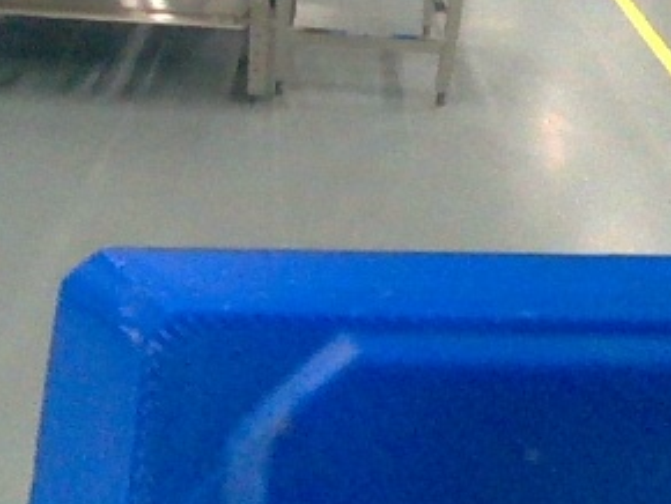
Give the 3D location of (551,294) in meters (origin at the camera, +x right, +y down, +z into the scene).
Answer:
(0.016, 0.003, 0.070)

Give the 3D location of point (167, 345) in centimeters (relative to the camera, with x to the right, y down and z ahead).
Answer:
(-1.2, 0.7, 6.7)

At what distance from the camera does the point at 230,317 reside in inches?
2.66

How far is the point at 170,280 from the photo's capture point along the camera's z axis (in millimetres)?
71

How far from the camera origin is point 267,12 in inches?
98.40

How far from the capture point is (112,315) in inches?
2.76

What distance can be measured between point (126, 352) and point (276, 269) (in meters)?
0.014

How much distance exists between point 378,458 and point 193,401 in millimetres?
14

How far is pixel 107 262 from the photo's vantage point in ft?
0.250

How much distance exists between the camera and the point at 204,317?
0.068 meters

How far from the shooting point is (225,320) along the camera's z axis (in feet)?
0.221

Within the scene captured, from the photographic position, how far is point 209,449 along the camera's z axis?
0.066 m

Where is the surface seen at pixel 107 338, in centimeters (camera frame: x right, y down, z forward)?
(-1.7, 0.7, 7.0)

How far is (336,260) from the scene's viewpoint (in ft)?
0.249
